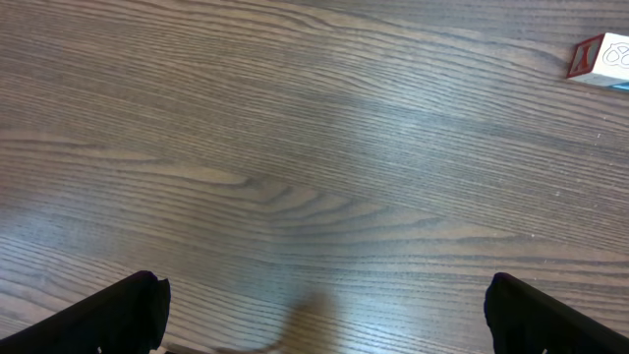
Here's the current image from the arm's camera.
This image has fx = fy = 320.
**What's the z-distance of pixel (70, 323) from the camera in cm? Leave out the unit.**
6.7

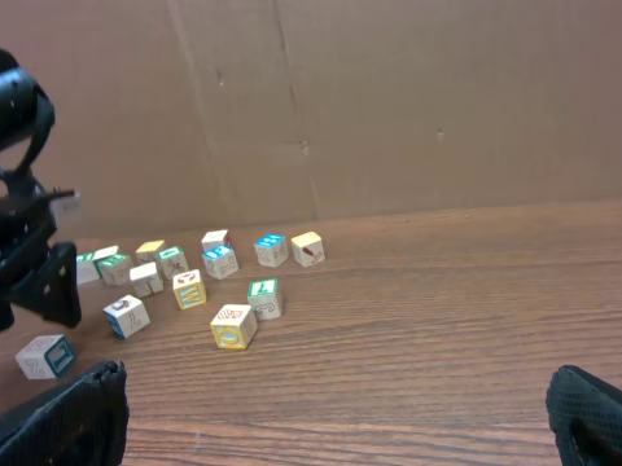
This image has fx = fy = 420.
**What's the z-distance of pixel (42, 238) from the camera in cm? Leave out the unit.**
36.7

